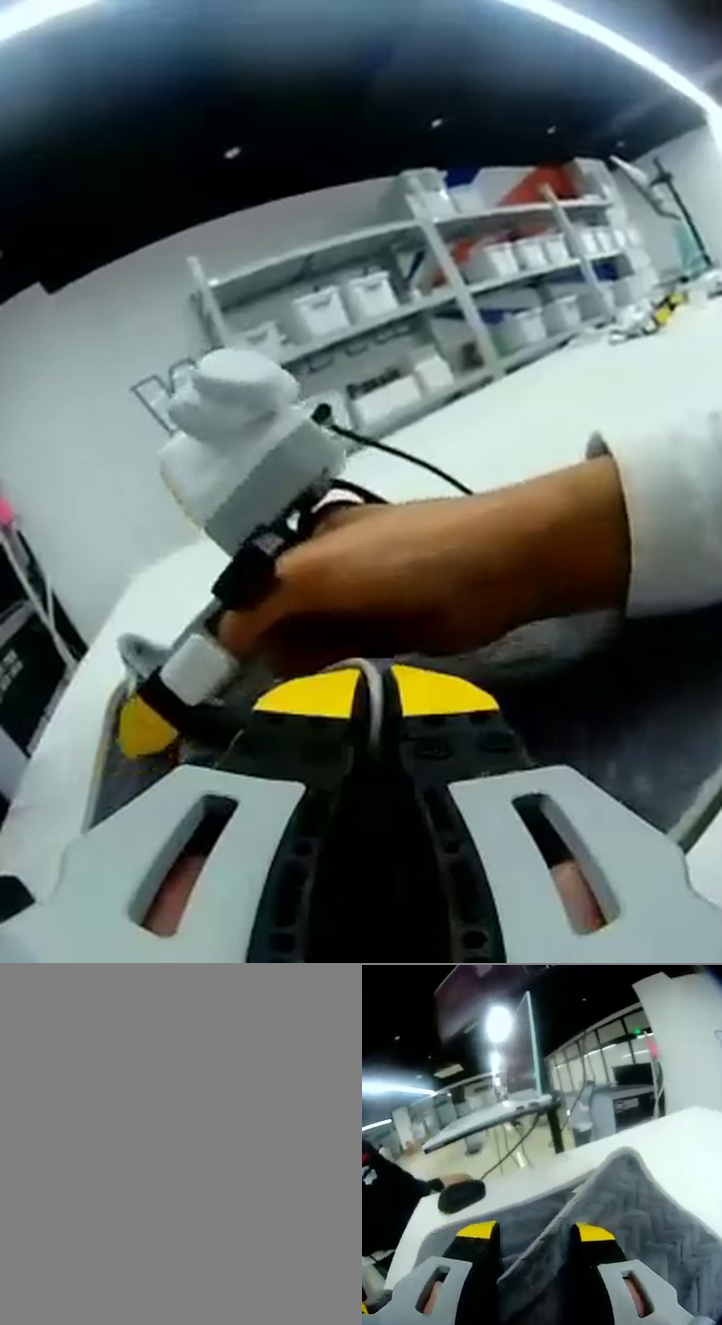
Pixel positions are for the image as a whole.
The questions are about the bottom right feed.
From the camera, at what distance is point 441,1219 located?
0.205 m

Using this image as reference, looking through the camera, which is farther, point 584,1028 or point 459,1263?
point 584,1028

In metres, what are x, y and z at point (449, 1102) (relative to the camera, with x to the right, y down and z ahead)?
(-2.486, -1.182, 3.682)

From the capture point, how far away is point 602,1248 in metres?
0.069

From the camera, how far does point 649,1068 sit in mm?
1921

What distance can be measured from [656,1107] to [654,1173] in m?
2.429

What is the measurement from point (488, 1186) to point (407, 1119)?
4812mm

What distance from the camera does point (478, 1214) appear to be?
211 millimetres

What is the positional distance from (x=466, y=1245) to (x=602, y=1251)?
0.236 feet

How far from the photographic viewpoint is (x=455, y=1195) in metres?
0.228

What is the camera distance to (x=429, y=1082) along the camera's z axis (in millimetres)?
3344

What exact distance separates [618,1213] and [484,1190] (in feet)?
0.718

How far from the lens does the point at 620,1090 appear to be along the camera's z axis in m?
1.793

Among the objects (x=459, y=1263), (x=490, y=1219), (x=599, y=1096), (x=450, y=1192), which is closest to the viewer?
(x=459, y=1263)

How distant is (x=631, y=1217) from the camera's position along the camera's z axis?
0.139 metres

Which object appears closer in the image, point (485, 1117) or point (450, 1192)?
point (450, 1192)

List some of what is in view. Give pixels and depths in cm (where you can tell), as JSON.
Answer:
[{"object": "black computer mouse", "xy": [461, 1196], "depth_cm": 23.2}, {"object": "white table", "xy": [702, 1152]}, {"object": "grey quilted towel", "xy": [633, 1213], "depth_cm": 14.2}]

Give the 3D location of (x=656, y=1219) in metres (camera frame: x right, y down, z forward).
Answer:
(0.125, 0.077, 0.124)
